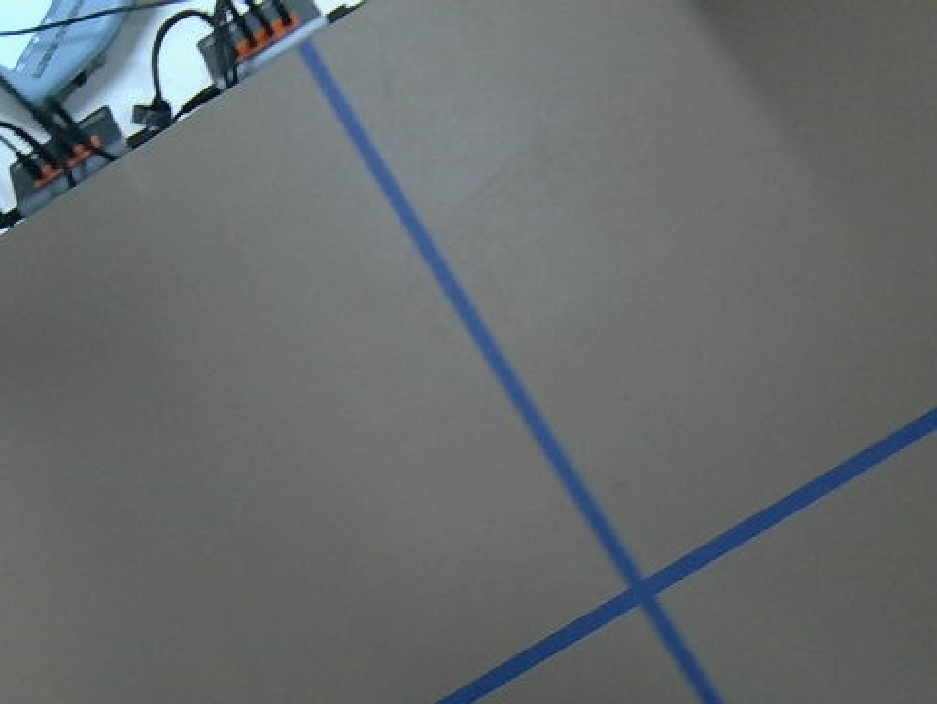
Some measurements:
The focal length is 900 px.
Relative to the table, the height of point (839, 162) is 0 centimeters.
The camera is 51 centimeters above the table.
